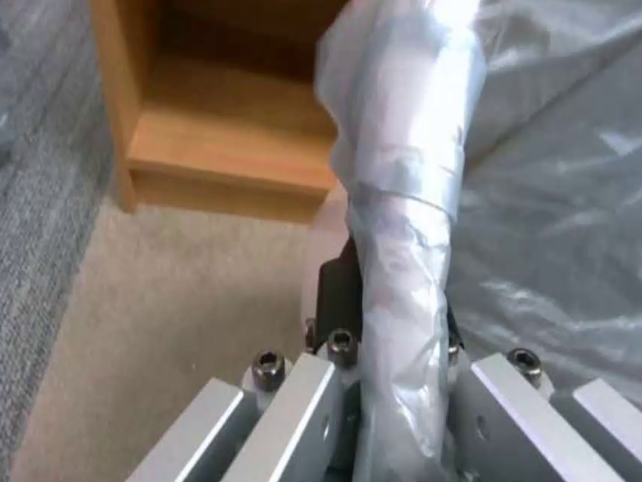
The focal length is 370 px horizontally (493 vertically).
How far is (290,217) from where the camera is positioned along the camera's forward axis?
1.754ft

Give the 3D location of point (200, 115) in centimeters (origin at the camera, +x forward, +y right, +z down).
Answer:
(51.3, -16.4, -12.8)

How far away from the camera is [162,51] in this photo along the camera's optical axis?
0.57 meters

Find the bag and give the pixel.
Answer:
(405, 200)

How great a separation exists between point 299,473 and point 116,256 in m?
0.45

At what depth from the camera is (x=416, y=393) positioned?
0.290 ft

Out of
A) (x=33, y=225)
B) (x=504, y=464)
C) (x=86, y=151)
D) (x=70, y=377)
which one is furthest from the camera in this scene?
(x=86, y=151)

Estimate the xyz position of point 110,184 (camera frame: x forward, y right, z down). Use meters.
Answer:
(0.503, -0.279, -0.056)

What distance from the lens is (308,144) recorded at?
0.54 metres

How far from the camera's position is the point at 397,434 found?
87 mm

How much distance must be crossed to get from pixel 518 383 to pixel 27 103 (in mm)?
675

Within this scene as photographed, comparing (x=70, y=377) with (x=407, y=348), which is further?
(x=70, y=377)

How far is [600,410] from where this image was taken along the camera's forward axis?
73 mm

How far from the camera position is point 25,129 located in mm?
515

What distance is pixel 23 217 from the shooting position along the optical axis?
449 millimetres

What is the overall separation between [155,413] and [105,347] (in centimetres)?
7.9

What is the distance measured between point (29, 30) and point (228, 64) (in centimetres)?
33.4

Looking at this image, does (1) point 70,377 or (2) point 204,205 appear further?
(2) point 204,205
